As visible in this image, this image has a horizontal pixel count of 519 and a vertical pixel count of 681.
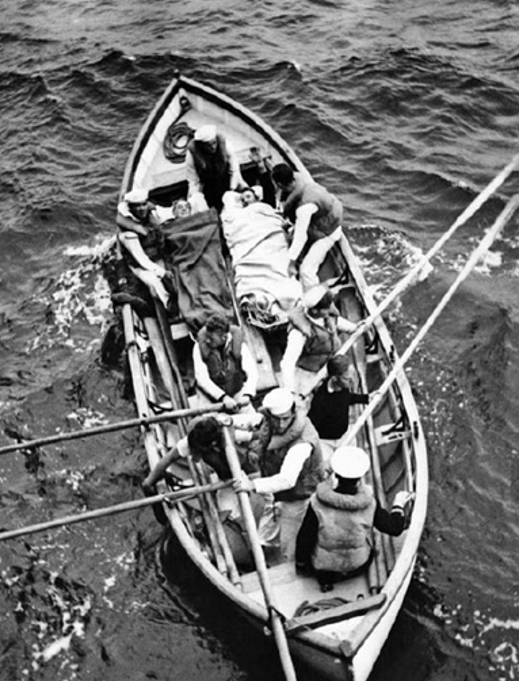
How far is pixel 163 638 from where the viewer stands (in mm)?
9341

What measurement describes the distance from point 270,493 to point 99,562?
287 cm

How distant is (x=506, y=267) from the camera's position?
13818 mm

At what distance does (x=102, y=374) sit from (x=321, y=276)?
3.72 metres

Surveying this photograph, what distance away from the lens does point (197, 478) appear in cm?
963

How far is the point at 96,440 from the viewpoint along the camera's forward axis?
11.8m

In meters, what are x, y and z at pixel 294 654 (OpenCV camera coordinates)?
(0.35, 3.08, 7.91)

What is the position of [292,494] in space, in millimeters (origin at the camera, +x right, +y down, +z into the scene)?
(353, 1678, 8818)

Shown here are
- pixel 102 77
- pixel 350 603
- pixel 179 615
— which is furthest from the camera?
pixel 102 77

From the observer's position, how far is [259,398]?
10522 mm

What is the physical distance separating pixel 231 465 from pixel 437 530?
3.36 meters

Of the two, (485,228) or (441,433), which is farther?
(485,228)

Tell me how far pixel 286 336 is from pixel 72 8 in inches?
653

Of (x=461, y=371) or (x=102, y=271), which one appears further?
(x=102, y=271)

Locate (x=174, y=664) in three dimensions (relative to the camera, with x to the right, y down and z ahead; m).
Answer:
(-0.96, 3.64, 9.08)

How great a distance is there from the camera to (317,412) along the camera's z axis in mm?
9492

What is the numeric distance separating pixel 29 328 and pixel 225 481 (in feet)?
21.7

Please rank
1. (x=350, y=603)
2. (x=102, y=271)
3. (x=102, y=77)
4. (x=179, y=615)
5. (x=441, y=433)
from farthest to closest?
(x=102, y=77)
(x=102, y=271)
(x=441, y=433)
(x=179, y=615)
(x=350, y=603)

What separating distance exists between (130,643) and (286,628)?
103 inches

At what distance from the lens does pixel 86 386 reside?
41.1 ft

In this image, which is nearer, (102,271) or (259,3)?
(102,271)

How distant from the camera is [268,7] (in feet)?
73.7

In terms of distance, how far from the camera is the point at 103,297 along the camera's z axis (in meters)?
14.1
